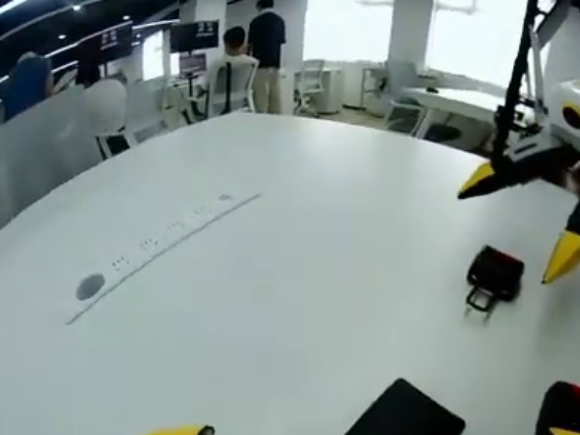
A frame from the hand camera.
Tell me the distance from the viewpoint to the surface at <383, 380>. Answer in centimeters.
roughly 18.2 centimeters
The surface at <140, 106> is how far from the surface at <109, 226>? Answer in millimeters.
roughly 2201 millimeters
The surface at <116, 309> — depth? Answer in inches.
roughly 10.7 inches
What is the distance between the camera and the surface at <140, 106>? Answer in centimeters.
roughly 219.7 centimeters
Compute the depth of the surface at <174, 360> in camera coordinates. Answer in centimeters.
roughly 21.5 centimeters
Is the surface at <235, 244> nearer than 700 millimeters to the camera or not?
yep
